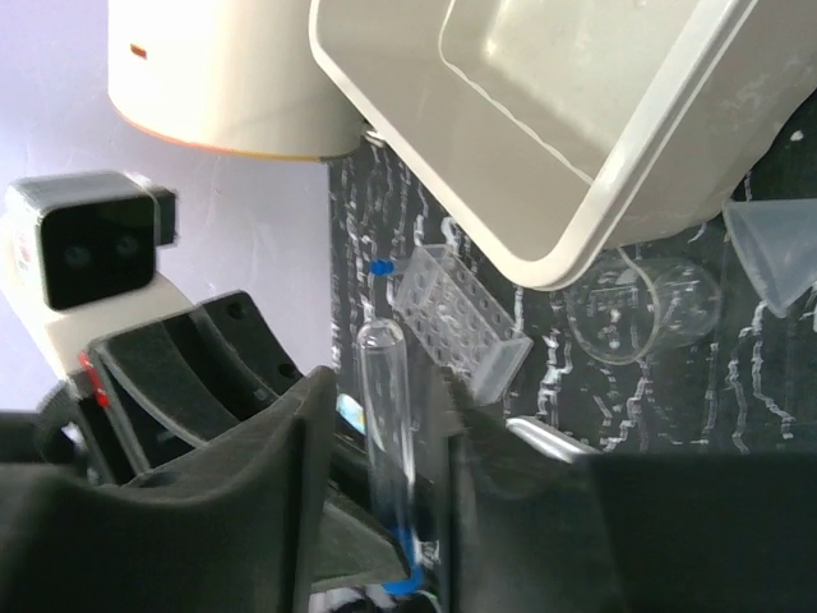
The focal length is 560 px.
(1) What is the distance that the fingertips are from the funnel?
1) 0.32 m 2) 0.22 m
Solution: 2
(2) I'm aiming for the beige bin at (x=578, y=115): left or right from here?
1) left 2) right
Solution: 2
